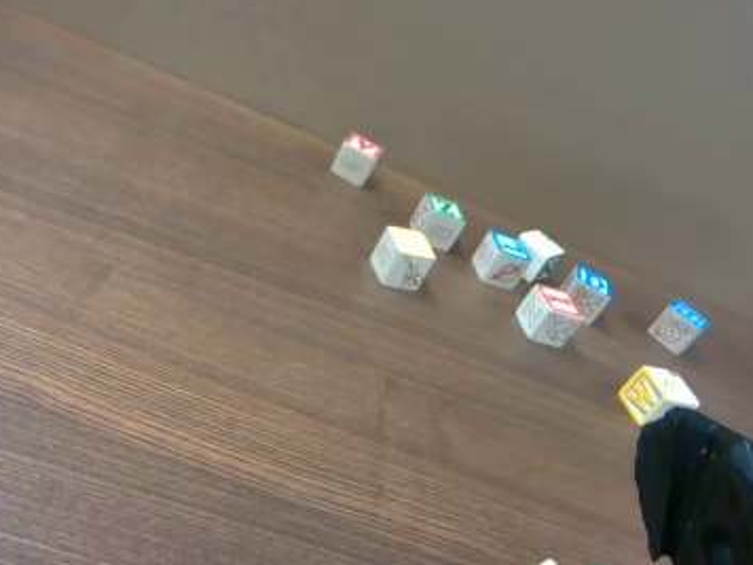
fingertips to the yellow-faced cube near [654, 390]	42.2 cm
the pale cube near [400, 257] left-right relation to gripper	right
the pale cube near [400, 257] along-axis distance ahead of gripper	32.6 cm
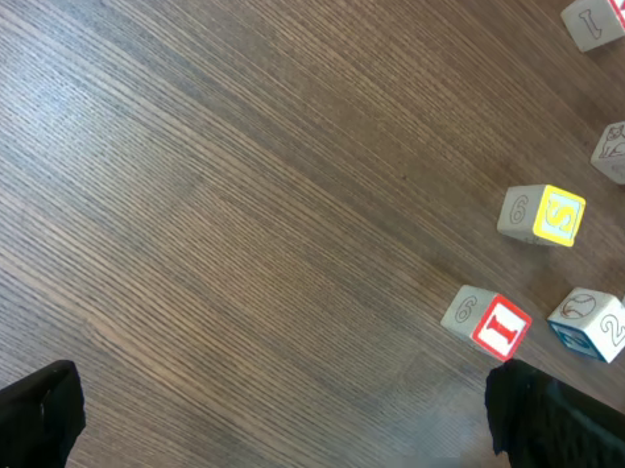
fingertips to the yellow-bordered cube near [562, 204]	21.9 cm
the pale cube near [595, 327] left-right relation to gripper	right
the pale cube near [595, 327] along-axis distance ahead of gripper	13.1 cm
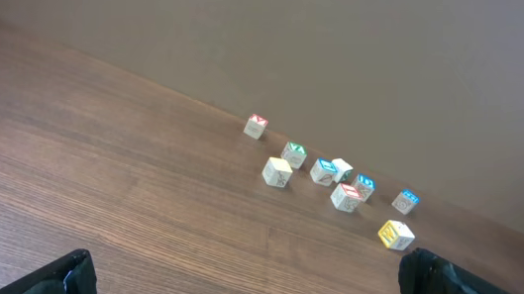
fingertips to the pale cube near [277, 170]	36.4 cm
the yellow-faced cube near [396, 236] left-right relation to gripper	right
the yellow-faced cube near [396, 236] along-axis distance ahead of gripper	27.9 cm
